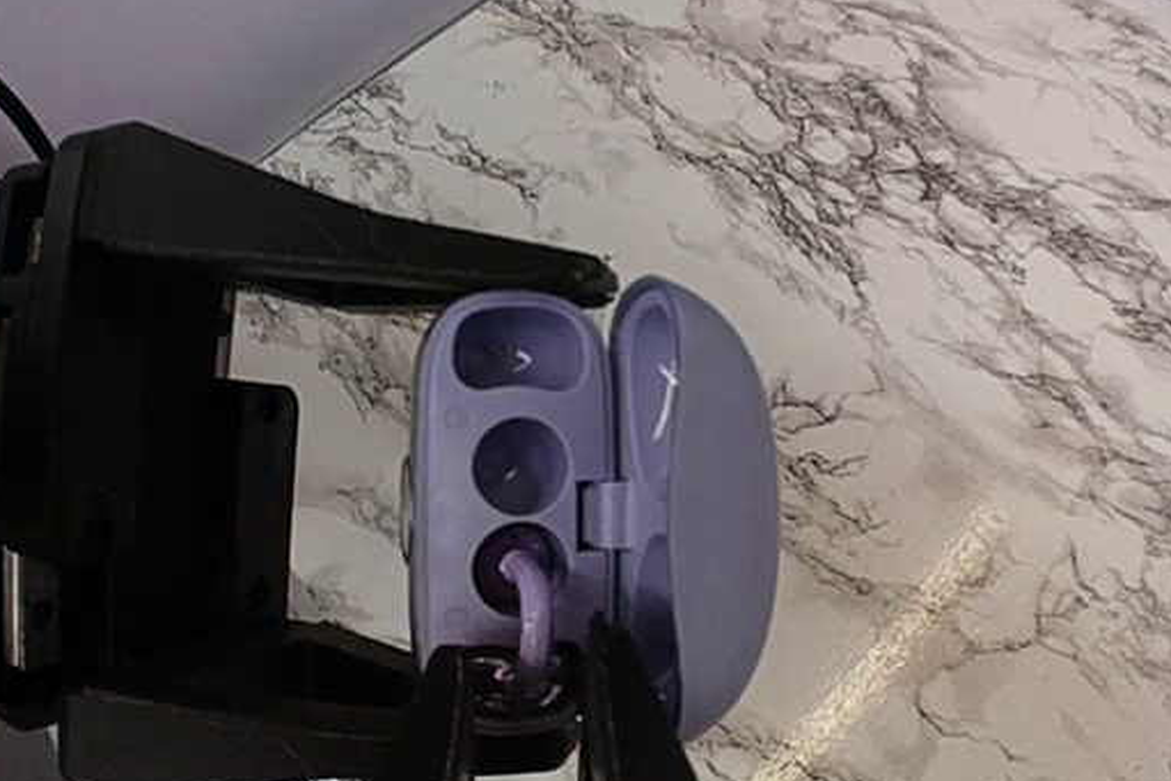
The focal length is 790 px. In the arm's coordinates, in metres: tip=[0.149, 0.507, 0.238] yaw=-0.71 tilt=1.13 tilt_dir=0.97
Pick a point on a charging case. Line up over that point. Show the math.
Charging case: pixel (619, 459)
Spot straight below the gripper: (516, 681)
Offset right in the picture ≈ 0.016 m
Offset up in the picture ≈ 0.030 m
Picture right, in the arm's axes = (cos(yaw), sin(yaw)) = (cos(-0.71), sin(-0.71)) = (0.758, -0.652)
Picture up, in the arm's axes = (-sin(yaw), cos(yaw)) = (0.652, 0.758)
Move = offset right × picture right + offset up × picture up = 0.016 × (0.758, -0.652) + 0.030 × (0.652, 0.758) = (0.032, 0.012) m
Goal = tip + move = (0.149, 0.507) + (0.032, 0.012) = (0.181, 0.519) m
Length of the move = √(0.032² + 0.012²) = 0.034 m
Lined up to begin with (within 0.02 m)? 0.034 ≥ 0.02, so no
